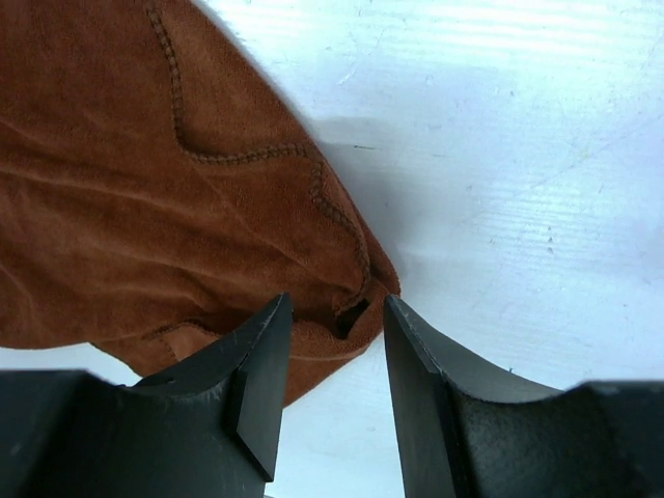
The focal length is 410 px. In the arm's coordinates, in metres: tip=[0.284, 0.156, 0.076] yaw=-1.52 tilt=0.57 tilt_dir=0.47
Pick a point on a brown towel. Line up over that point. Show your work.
Brown towel: pixel (169, 199)
Where the gripper would land: (359, 264)
Offset right in the image ≈ -0.109 m
Offset up in the image ≈ 0.019 m
Image right, in the arm's axes = (cos(yaw), sin(yaw)) = (cos(-1.52), sin(-1.52)) = (0.051, -0.999)
Image up, in the arm's axes = (-sin(yaw), cos(yaw)) = (0.999, 0.051)
Move = offset right · image right + offset up · image up = -0.109 · (0.051, -0.999) + 0.019 · (0.999, 0.051) = (0.013, 0.110) m
Goal = tip + move = (0.284, 0.156) + (0.013, 0.110) = (0.297, 0.266) m
Length of the move = √(0.013² + 0.110²) = 0.111 m
Already lined up (within 0.02 m)? 0.111 ≥ 0.02, so no
